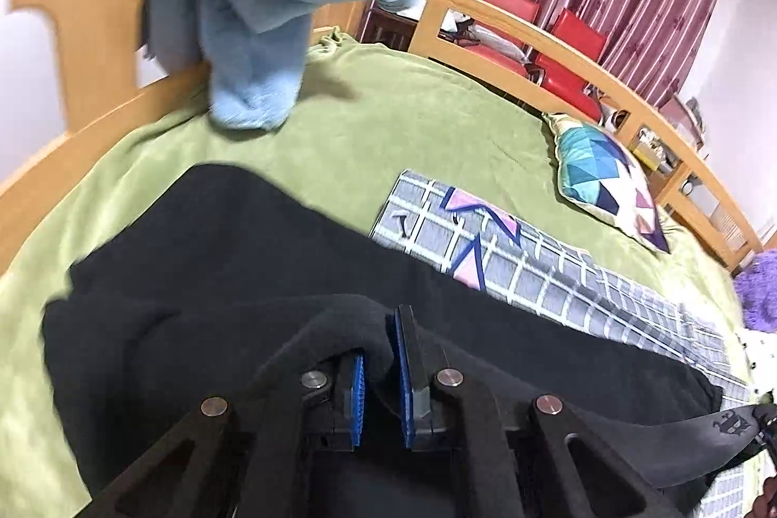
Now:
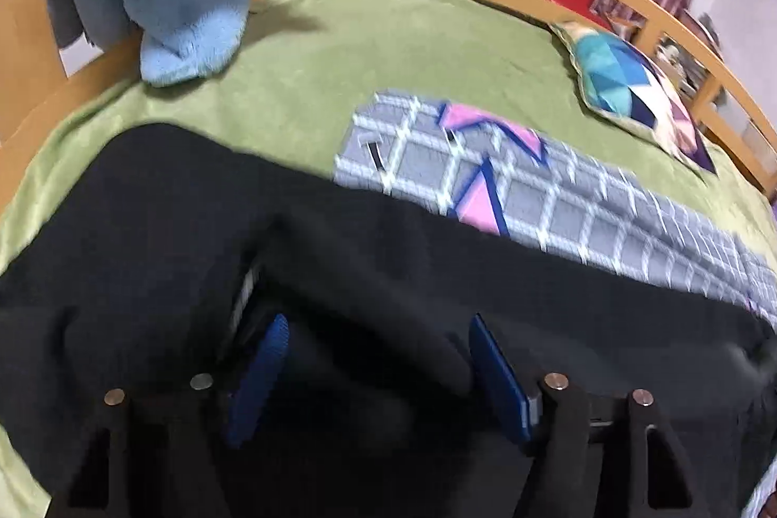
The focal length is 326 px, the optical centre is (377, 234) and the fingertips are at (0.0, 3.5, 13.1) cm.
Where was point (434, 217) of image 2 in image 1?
[438, 274]
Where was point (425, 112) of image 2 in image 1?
[436, 192]
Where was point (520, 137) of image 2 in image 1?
[502, 221]
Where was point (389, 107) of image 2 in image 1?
[409, 185]
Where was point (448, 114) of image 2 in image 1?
[452, 197]
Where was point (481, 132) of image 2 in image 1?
[474, 214]
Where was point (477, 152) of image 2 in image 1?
[471, 231]
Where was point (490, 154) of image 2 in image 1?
[480, 234]
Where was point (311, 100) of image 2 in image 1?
[350, 165]
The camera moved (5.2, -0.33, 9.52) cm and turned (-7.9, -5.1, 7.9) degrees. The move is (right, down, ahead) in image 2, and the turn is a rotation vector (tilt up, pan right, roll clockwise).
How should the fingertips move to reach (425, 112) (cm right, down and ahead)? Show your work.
In image 1: (436, 192)
Lens distortion: small
Without the rotation = (436, 192) rotated by (7.9, 5.1, -7.9) degrees = (459, 134)
Parallax in x = 459 − 425 = 34 px
Pixels from centre = 459 − 377 = 82 px
Depth = (focal length × move right − pixels from centre × move ahead) / parallax = (326 × 5.2 − 82 × 9.52) / 34 = (1695.2 − 780.64) / 34 = 914.56 / 34 = 26.9 cm
Right of the camera ≈ 4.2 cm
Down from the camera ≈ -10.7 cm
Offset = (right, down, depth) − fingertips = (4.2, -10.7, 26.9) − (0.0, 3.5, 13.1) = (4.2, -14.2, 13.8) cm
Is that point where the fingertips would close? no
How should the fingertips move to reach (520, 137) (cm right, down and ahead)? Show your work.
In image 1: (502, 221)
Lens distortion: too large to triangulate
Estimated depth ≈ 27.6 cm
Right of the camera ≈ 13.4 cm
Down from the camera ≈ -9.1 cm
Offset = (right, down, depth) − fingertips = (13.4, -9.1, 27.6) − (0.0, 3.5, 13.1) = (13.4, -12.6, 14.5) cm
Is that point where the fingertips would close? no
